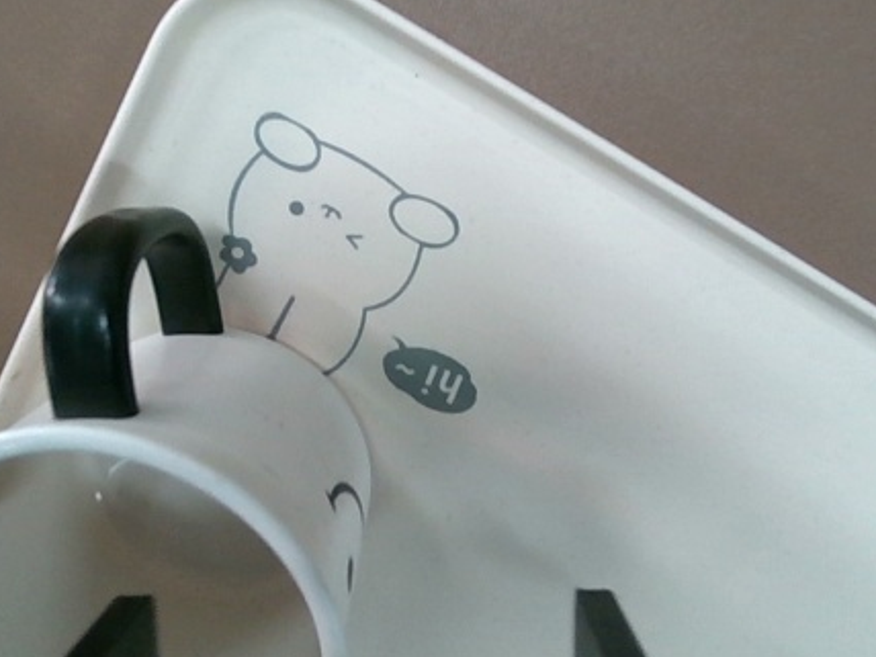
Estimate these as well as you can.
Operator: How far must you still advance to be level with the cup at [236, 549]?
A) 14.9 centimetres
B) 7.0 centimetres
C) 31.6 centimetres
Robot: B
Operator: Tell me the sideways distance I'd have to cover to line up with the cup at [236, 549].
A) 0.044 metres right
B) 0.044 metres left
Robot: B
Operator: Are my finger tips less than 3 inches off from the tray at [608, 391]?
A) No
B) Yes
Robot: A
